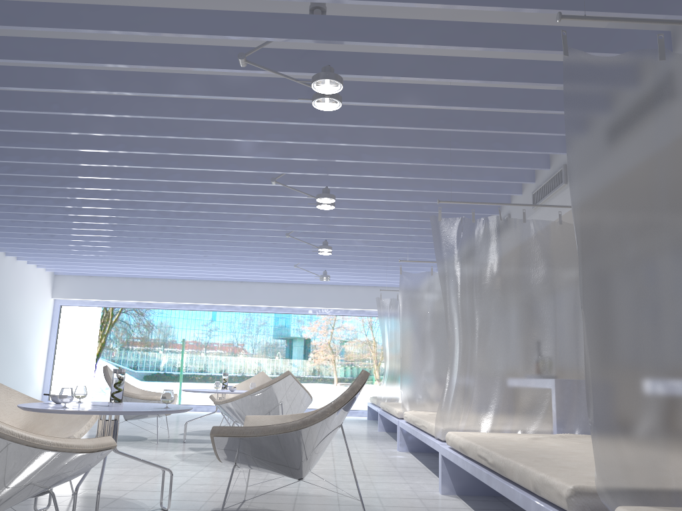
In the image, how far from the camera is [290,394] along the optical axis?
5350mm

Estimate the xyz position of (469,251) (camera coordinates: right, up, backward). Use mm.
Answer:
(904, 31, -4165)

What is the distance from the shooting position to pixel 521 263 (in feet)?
13.7

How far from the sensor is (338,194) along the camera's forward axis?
19.3 ft

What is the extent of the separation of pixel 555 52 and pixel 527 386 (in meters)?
2.16

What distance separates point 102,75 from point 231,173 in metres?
1.84

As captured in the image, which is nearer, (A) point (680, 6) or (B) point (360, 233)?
(A) point (680, 6)

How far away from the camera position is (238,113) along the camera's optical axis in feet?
13.6

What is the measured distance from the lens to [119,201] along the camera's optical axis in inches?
256

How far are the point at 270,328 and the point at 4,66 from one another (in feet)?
31.5

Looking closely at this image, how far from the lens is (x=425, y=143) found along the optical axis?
4.51 metres

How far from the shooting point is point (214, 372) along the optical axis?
1271cm

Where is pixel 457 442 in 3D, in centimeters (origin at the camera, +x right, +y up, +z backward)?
(67, -108, -339)

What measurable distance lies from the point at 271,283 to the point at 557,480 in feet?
31.4

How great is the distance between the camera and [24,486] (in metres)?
1.91

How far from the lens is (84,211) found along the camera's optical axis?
684 cm

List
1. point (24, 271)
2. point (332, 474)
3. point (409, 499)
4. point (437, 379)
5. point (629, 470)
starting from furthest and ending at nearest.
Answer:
point (24, 271), point (437, 379), point (332, 474), point (409, 499), point (629, 470)

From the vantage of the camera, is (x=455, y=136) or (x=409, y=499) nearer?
(x=409, y=499)

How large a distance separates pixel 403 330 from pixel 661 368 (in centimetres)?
443

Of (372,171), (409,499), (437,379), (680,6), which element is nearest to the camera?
(680,6)

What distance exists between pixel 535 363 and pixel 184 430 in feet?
12.3

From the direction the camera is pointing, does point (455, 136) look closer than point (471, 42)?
No

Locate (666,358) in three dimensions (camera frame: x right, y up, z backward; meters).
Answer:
(1.01, -0.32, -1.83)
